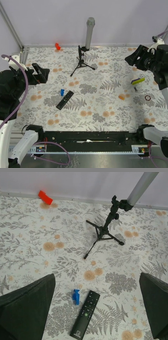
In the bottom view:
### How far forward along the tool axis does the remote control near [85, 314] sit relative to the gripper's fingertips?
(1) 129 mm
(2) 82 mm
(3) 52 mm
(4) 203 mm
(2)

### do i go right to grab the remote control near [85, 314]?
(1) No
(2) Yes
(1)

